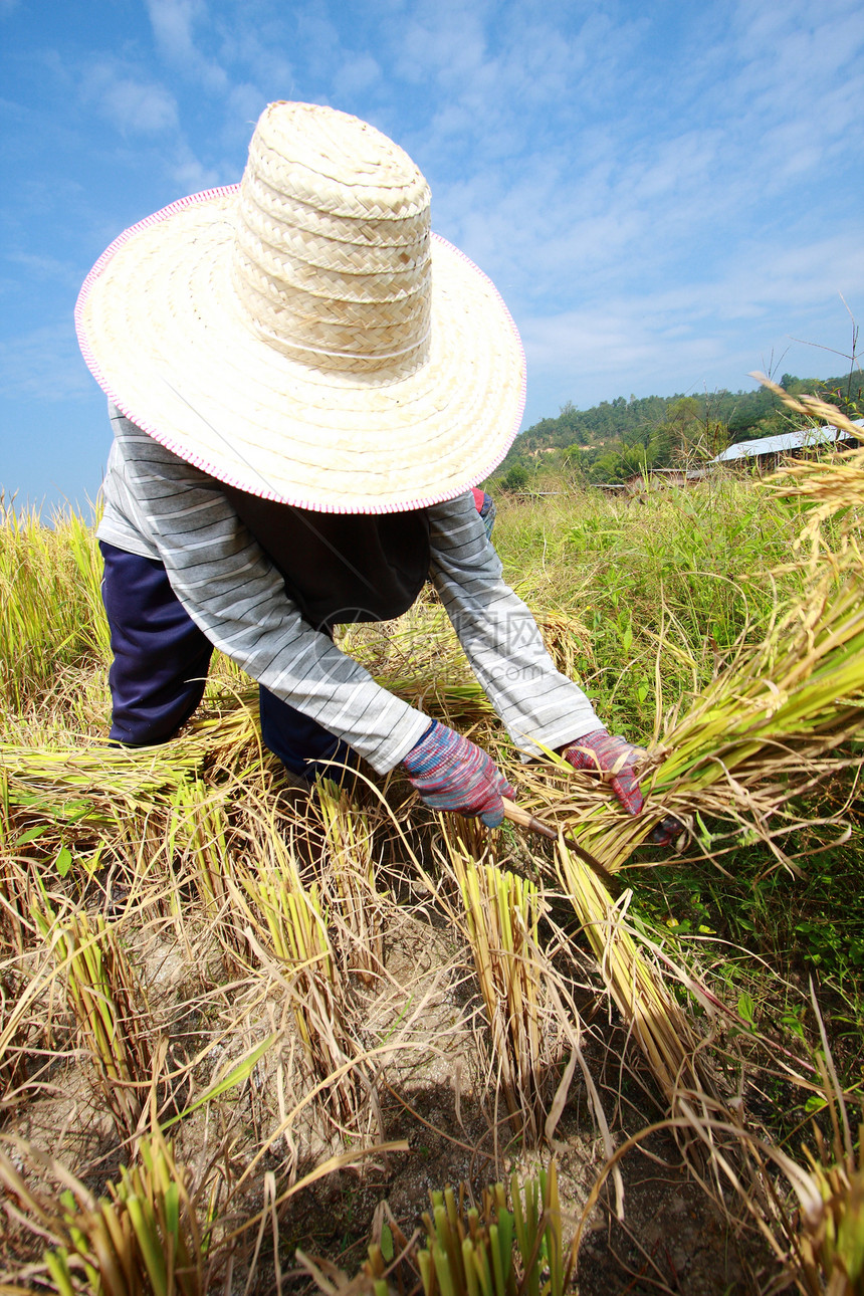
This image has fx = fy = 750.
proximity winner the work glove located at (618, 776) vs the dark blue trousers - The work glove.
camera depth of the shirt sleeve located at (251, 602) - 86.0cm.
